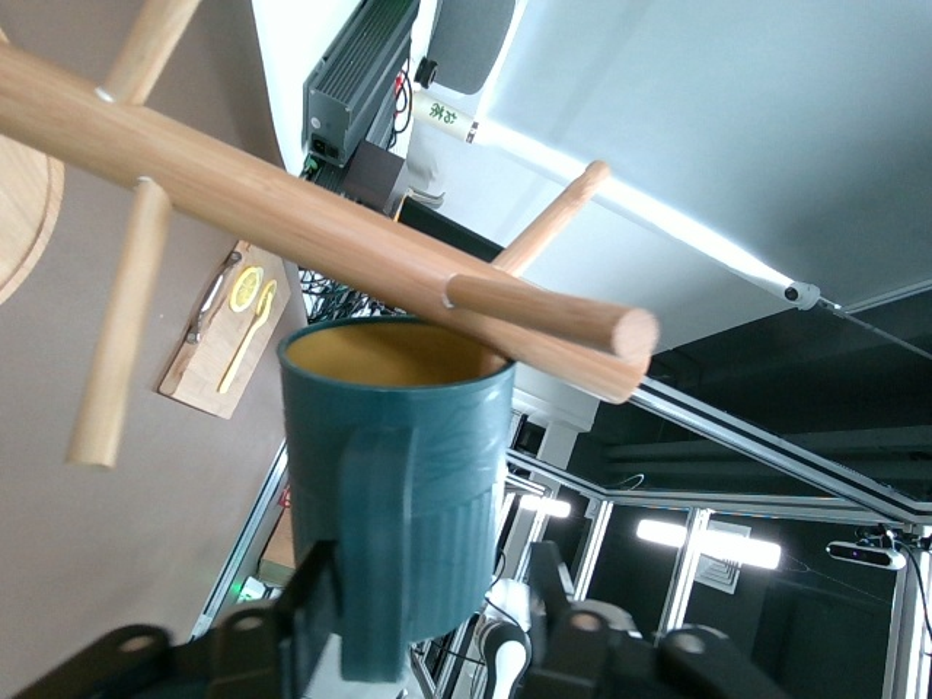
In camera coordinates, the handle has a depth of 15 cm.
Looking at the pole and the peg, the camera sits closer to the peg.
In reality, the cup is 7 cm wide.
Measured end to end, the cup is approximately 11 cm.
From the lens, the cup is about 15 cm away.
